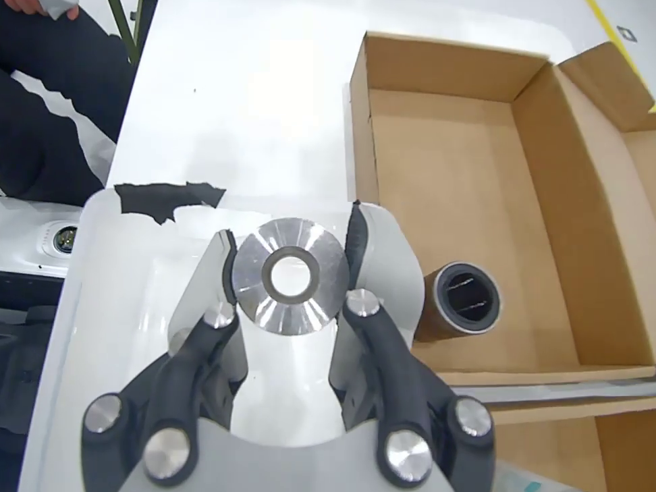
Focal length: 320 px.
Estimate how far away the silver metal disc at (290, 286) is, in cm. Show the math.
Actual size ≈ 4.0 cm
Endpoints: (290, 218), (290, 335)
Size in the image = 335 − 218 = 117 px
Distance = focal length × actual size / size in the image = 320 × 4.0 / 117 = 10.9 cm
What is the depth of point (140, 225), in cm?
23.5
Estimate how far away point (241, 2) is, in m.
0.414
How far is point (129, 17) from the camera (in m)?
1.145
